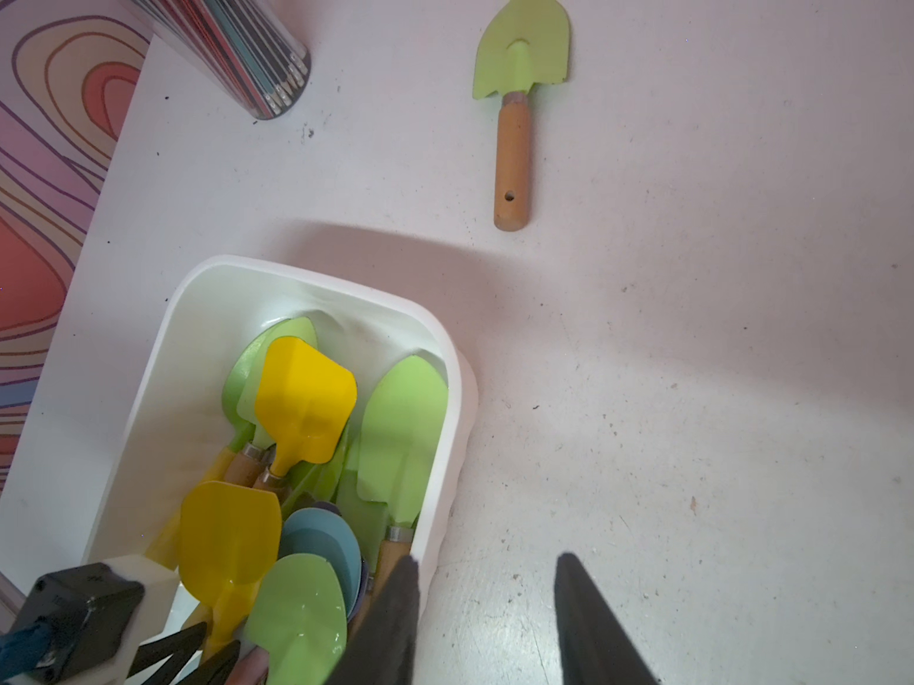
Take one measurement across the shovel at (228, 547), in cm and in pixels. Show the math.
True span ≈ 10.6 cm
Edge pixels: (222, 647), (233, 485)
Span in pixels = √((233 - 222)² + (647 - 485)²) = 162 px
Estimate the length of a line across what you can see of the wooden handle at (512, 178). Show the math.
True span ≈ 9.3 cm
Edge pixels: (511, 230), (515, 92)
Span in pixels = √((515 - 511)² + (230 - 92)²) = 138 px
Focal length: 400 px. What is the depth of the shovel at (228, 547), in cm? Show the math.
Distance = focal length · true span / span in pixels = 400 · 10.6 / 162 = 26.2 cm
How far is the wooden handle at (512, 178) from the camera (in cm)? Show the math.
Distance = focal length · true span / span in pixels = 400 · 9.3 / 138 = 27.0 cm
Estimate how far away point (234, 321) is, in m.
0.319
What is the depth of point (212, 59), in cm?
33.8
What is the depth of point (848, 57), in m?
0.230
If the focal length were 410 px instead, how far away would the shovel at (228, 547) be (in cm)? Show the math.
Distance = focal length · true span / span in pixels = 410 · 10.6 / 162 = 26.8 cm
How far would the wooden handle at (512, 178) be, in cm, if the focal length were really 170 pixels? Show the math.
Distance = focal length · true span / span in pixels = 170 · 9.3 / 138 = 11.5 cm
